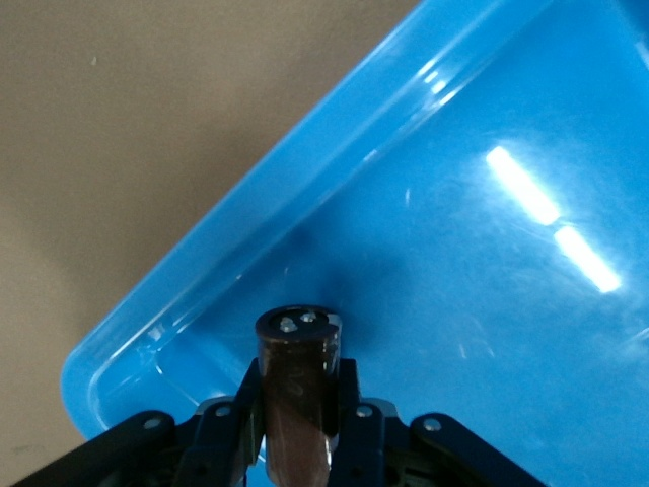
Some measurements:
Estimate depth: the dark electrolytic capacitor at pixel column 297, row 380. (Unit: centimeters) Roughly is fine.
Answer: 13 cm.
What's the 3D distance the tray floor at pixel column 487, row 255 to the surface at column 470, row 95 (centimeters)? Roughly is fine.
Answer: 6 cm.
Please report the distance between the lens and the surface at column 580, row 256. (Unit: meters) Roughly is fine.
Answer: 0.14 m.
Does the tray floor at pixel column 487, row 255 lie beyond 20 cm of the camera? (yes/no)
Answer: No.
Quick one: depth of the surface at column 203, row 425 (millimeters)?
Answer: 113 mm.
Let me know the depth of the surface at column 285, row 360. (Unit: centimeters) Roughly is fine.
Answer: 13 cm.
